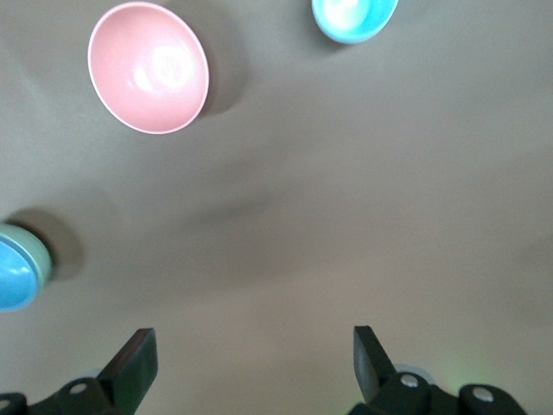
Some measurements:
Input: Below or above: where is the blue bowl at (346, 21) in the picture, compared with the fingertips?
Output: The blue bowl at (346, 21) appears above the fingertips in the picture.
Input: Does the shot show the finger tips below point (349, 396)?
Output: No.
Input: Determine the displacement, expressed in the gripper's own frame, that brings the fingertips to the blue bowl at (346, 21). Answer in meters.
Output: The gripper should go 0.090 meters right, 0.245 meters up and 0.239 meters forward.
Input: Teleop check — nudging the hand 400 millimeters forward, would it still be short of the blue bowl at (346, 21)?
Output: No.
